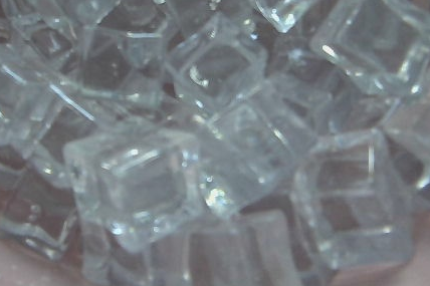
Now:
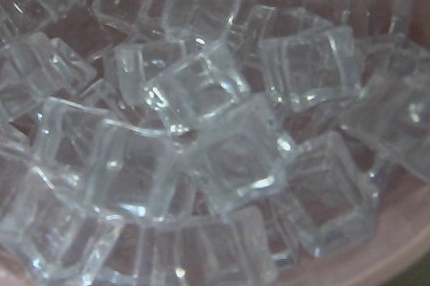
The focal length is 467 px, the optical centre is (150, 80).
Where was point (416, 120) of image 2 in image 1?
out of view
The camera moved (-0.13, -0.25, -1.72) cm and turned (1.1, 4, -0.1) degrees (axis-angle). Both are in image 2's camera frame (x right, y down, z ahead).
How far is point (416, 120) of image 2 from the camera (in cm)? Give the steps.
In image 1: out of view, so can't triangulate
Depth by eye ~ 13.0 cm
